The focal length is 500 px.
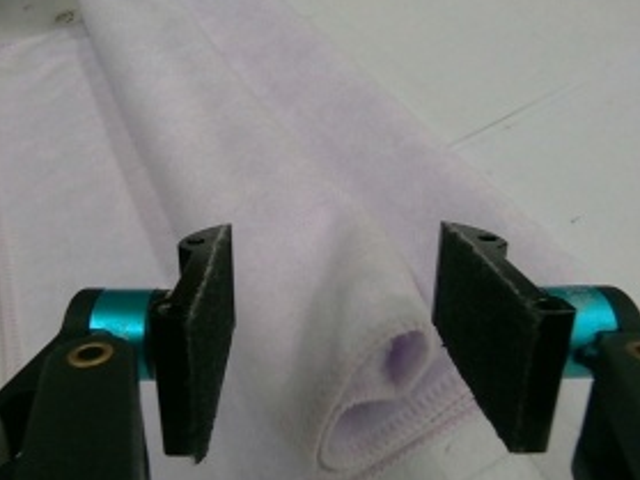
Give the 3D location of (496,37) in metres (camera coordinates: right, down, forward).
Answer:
(0.092, -0.106, 0.268)

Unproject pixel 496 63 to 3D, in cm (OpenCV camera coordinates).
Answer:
(8.7, -8.8, 25.5)

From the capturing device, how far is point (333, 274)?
14.8cm

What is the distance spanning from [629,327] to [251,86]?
9.19 inches

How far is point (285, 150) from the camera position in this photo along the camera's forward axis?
200mm

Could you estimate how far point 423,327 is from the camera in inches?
4.92

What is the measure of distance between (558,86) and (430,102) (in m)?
0.058

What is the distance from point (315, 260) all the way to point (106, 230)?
110 millimetres

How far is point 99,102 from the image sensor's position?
0.924ft

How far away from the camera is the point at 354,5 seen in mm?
308

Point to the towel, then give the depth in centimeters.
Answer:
(235, 118), 22.3 centimeters

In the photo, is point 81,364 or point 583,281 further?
point 583,281

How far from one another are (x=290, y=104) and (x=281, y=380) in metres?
0.159

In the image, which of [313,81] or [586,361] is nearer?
[586,361]

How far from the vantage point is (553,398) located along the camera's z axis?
7.4 cm

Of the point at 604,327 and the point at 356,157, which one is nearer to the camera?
the point at 604,327

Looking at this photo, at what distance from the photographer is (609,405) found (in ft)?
0.211

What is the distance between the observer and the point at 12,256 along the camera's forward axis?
21.6 centimetres
